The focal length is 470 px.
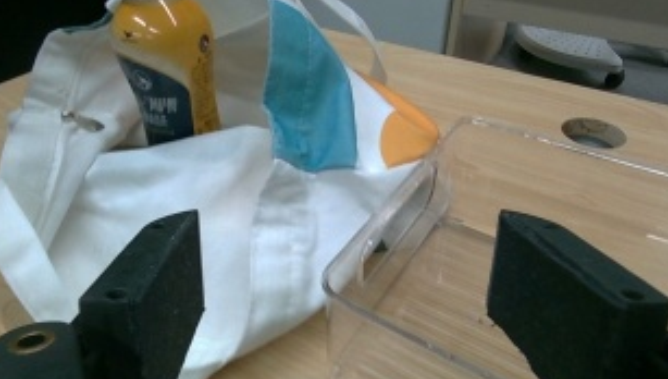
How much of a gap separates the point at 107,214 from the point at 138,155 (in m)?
0.043

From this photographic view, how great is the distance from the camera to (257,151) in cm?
29.3

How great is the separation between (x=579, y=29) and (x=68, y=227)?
1.420 metres

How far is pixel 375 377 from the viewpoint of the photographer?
0.765 feet

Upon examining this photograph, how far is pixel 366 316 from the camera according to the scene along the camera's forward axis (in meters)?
0.177

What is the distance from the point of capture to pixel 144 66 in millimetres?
271

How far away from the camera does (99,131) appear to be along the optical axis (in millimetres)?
330

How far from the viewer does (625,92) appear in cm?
173.1

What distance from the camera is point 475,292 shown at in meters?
0.279

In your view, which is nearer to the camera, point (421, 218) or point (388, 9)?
point (421, 218)

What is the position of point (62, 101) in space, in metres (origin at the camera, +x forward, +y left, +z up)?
(0.345, 0.204, 0.066)

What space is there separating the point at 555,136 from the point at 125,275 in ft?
1.350

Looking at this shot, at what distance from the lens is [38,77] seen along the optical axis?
0.338 meters

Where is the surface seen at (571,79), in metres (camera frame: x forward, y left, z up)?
(1.809, -0.870, 0.402)

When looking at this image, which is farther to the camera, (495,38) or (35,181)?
(495,38)

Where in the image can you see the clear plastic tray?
[451, 286]

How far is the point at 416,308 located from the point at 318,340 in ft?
0.196

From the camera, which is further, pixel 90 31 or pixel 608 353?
pixel 90 31
